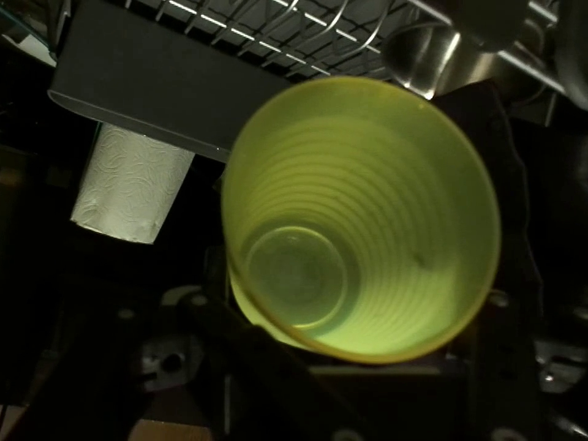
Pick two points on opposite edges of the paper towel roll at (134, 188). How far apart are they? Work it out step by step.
True size ≈ 13.0 cm
Edges: (85, 171), (172, 202)
Size in the image = √((172 − 85)² + (202 − 171)²) = 92 px
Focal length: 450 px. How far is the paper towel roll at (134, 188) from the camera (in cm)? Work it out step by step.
Distance = focal length × true size ÷ size in the image = 450 × 13.0 ÷ 92 = 63.6 cm
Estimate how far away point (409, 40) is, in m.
0.283
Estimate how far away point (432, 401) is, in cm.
8.7
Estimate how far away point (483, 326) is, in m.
0.104
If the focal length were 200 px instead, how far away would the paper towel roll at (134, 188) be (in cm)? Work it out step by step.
Distance = focal length × true size ÷ size in the image = 200 × 13.0 ÷ 92 = 28.3 cm
